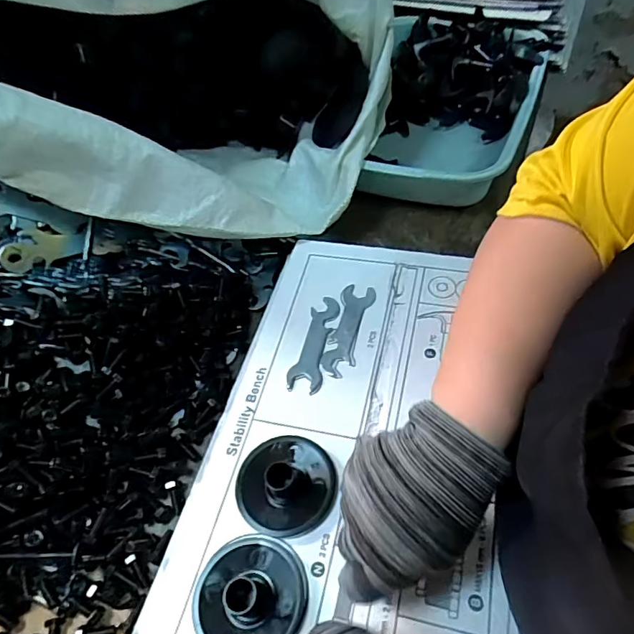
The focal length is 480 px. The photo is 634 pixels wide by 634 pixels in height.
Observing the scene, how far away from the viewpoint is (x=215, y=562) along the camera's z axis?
0.325m

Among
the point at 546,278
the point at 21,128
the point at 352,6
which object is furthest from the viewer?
the point at 352,6

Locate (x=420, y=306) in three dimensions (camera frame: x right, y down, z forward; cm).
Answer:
(9.3, -0.9, 42.5)

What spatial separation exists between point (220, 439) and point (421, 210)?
0.330m

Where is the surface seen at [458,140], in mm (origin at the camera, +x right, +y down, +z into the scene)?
(179, -223, 599)

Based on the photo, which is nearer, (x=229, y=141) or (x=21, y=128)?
(x=21, y=128)

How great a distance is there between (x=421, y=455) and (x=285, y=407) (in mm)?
152

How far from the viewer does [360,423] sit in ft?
1.218

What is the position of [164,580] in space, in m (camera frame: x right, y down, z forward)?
(-0.107, 0.186, 0.341)

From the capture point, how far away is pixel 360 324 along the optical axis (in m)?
0.422

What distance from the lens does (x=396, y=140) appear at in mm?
615

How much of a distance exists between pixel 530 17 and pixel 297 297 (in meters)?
0.508

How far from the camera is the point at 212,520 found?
346mm

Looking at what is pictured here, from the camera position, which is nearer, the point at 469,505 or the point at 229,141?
the point at 469,505

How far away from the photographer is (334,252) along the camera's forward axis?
0.476 meters

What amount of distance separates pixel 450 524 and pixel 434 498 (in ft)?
0.051

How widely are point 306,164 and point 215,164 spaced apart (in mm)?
111

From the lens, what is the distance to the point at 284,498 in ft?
1.118

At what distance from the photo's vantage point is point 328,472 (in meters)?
0.350

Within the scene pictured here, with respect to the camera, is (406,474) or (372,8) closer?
(406,474)

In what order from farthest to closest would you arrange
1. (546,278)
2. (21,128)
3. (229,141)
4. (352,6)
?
(229,141), (352,6), (21,128), (546,278)

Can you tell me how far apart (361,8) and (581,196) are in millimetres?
350

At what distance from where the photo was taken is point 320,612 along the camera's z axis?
0.304 meters
